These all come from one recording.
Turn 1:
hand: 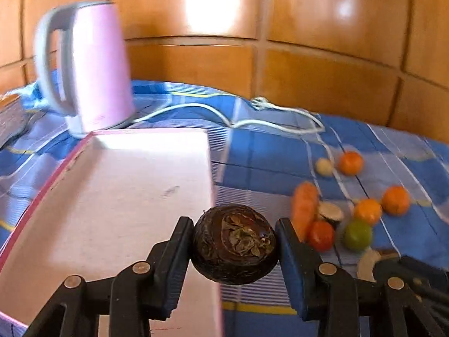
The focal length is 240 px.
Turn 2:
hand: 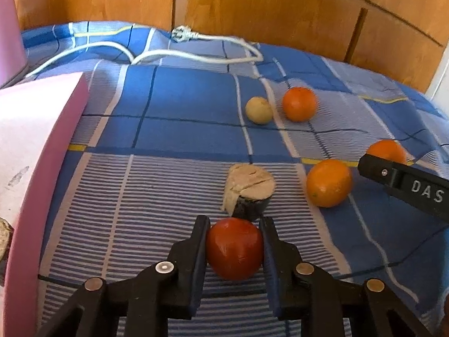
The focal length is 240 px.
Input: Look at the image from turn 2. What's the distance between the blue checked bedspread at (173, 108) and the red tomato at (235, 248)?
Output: 16.7 cm
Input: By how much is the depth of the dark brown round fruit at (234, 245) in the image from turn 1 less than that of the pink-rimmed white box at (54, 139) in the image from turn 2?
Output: 3.4 cm
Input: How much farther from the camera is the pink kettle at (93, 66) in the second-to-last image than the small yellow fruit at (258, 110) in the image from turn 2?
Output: 9.3 cm
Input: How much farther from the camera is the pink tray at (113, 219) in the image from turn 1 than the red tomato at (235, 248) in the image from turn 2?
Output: 11.6 cm
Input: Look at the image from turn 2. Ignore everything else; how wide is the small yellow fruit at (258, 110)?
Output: 2.6 cm
